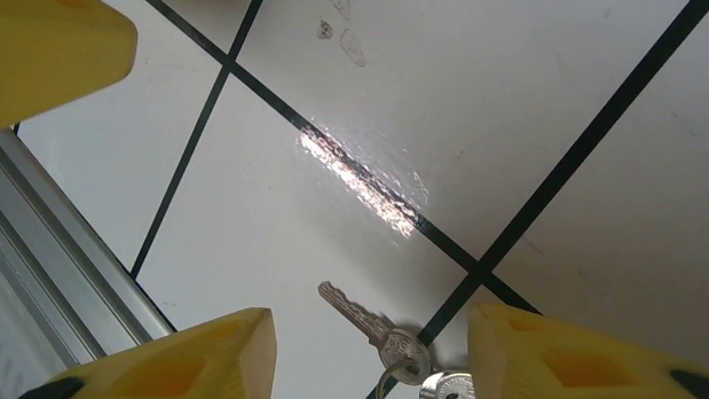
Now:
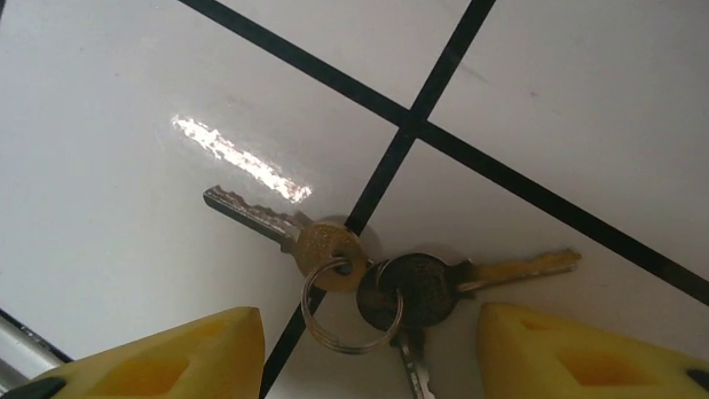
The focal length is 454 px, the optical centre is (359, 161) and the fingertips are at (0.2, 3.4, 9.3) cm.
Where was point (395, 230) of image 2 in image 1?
[455, 351]
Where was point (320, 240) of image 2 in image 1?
[397, 342]
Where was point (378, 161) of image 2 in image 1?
[450, 293]
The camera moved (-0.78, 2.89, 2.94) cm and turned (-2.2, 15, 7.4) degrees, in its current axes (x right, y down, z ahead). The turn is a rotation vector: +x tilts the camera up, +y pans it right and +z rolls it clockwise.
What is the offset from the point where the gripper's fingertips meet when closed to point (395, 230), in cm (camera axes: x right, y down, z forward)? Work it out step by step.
In image 1: (455, 351)
Lens distortion: small
With the camera's turn undone = (455, 351) rotated by (2.2, -15, -7.4) degrees = (356, 320)
Parallax in y = 320 - 230 = 90 px
Pixels from centre = 320 - 161 = 159 px
Depth = (focal length · move down - pixels from centre · move ahead) / parallax = (454 · 2.89 - 159 · 2.94) / 90 = (1312.06 - 467.46) / 90 = 844.6 / 90 = 9.4 cm
Right of the camera = (x - centre x) · depth / focal length = (395 - 359) · 9.4 / 454 = 0.7 cm
Down from the camera = (y - centre y) · depth / focal length = (230 - 161) · 9.4 / 454 = 1.4 cm
From the fingertips = (right, down, depth) - fingertips = (0.7, 1.4, 9.4) - (0.2, 3.4, 9.3) = (0.5, -2.0, 0.1) cm
Between the fingers? maybe
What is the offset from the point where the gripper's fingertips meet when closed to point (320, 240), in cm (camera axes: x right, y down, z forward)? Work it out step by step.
In image 1: (397, 342)
Lens distortion: small
With the camera's turn undone = (397, 342) rotated by (2.2, -15, -7.4) degrees = (300, 324)
Parallax in y = 324 - 240 = 84 px
Pixels from centre = 324 - 161 = 163 px
Depth = (focal length · move down - pixels from centre · move ahead) / parallax = (454 · 2.89 - 163 · 2.94) / 84 = (1312.06 - 479.22) / 84 = 832.84 / 84 = 9.9 cm
Right of the camera = (x - centre x) · depth / focal length = (320 - 359) · 9.9 / 454 = -0.9 cm
Down from the camera = (y - centre y) · depth / focal length = (240 - 161) · 9.9 / 454 = 1.7 cm
From the fingertips = (right, down, depth) - fingertips = (-0.9, 1.7, 9.9) - (0.2, 3.4, 9.3) = (-1.1, -1.7, 0.6) cm
Between the fingers? maybe
